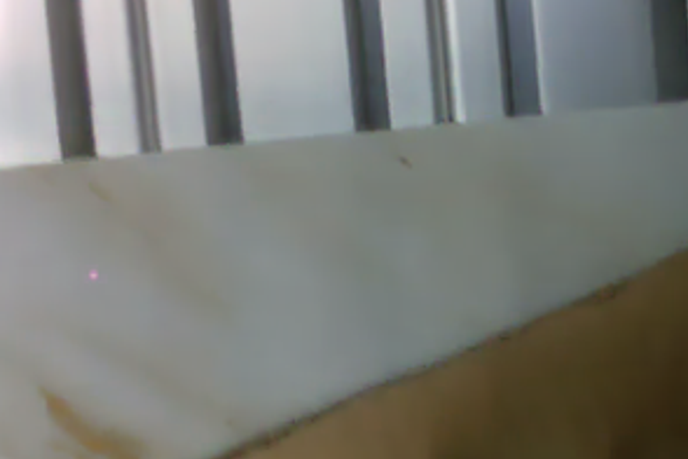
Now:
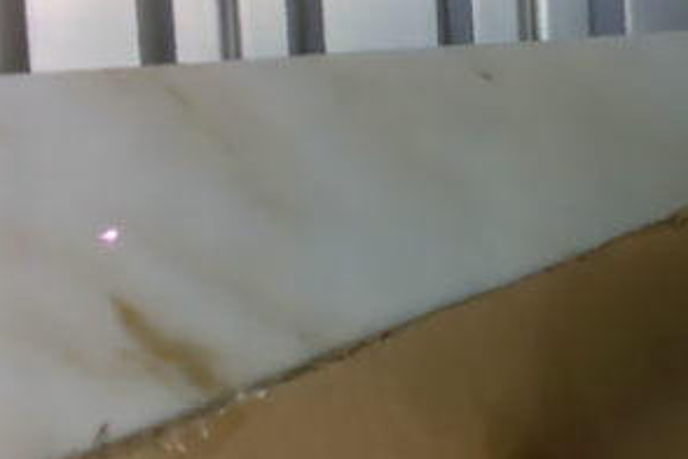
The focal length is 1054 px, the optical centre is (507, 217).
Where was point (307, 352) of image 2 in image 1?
[235, 440]
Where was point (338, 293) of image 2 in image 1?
[263, 380]
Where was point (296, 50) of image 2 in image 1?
[215, 136]
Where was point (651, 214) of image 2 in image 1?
[573, 293]
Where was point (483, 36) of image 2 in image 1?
[399, 114]
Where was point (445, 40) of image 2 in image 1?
[364, 120]
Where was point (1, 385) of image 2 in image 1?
out of view
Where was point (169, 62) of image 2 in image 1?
[89, 154]
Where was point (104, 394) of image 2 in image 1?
out of view
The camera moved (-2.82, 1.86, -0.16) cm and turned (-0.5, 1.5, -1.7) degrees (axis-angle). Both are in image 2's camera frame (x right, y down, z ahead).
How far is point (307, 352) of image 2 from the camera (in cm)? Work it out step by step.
In image 1: (235, 440)
Lens distortion: small
Corrected for the turn = (235, 440) rotated by (0.5, -1.5, 1.7) degrees = (199, 423)
Shift in x = 199 - 307 = -108 px
Pixels from centre = 199 - 507 = -308 px
Depth = (focal length · move right - pixels from centre · move ahead) / shift = (1054 · (-2.82) - (-308) · (-0.16)) / (-108) = (-2972.28 - 49.28) / (-108) = -3021.56 / (-108) = 28.0 cm
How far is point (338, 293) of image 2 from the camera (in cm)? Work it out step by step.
In image 1: (263, 380)
Lens distortion: small
Corrected for the turn = (263, 380) rotated by (0.5, -1.5, 1.7) degrees = (229, 364)
Shift in x = 229 - 338 = -109 px
Pixels from centre = 229 - 507 = -278 px
Depth = (focal length · move right - pixels from centre · move ahead) / shift = (1054 · (-2.82) - (-278) · (-0.16)) / (-109) = (-2972.28 - 44.48) / (-109) = -3016.76 / (-109) = 27.7 cm
